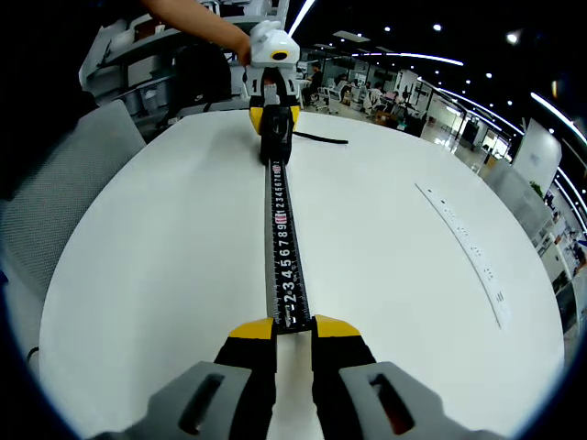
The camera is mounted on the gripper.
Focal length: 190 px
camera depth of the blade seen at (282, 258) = 153 millimetres.
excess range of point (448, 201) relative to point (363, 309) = 155 millimetres.
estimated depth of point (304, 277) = 156 millimetres.
